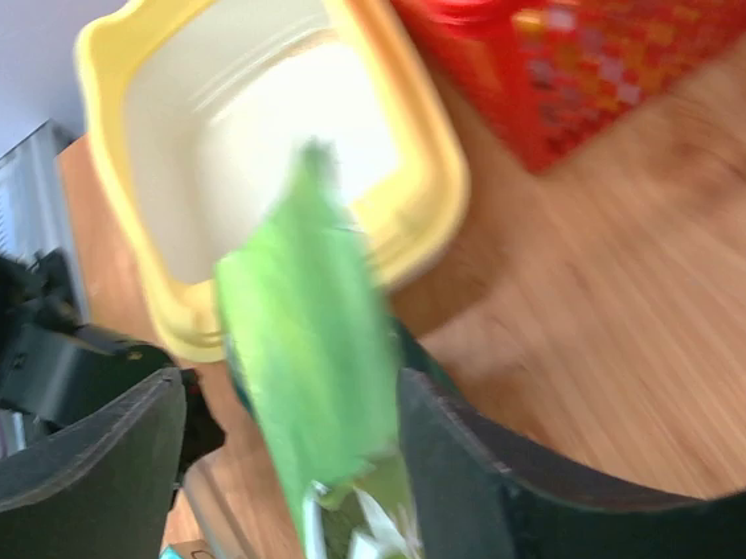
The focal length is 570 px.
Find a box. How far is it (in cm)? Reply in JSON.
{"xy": [427, 134], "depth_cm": 39.7}
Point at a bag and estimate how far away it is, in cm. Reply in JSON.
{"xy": [308, 331], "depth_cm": 23.1}
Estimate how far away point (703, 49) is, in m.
0.389
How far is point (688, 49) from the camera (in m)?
0.379
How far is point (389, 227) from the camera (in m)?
0.392
